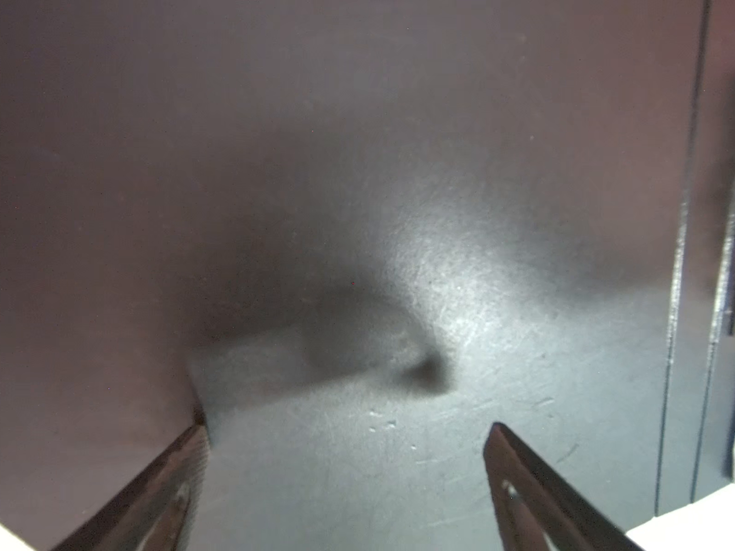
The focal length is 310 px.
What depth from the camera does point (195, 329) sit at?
80 mm

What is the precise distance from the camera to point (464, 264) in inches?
3.74

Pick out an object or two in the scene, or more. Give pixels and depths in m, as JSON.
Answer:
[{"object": "cover", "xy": [327, 190], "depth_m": 0.077}]

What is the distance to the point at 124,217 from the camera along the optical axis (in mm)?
67

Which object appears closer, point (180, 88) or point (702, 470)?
point (180, 88)

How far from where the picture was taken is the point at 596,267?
0.357 ft

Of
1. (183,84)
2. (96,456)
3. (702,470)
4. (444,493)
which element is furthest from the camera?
(702,470)

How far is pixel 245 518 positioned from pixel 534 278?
12.6cm

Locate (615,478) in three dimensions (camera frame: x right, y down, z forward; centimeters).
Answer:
(11.6, 9.0, 15.8)

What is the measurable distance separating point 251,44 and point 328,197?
34 millimetres

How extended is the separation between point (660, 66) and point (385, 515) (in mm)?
164

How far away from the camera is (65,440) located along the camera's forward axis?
3.18 inches

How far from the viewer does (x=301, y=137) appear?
71 mm

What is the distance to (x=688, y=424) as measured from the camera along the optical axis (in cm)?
15.6

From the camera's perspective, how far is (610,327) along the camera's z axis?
12.0cm

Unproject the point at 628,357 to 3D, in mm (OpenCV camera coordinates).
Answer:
(100, 30, 129)

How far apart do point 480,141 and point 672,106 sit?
0.195ft

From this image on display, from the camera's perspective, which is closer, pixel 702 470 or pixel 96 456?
pixel 96 456
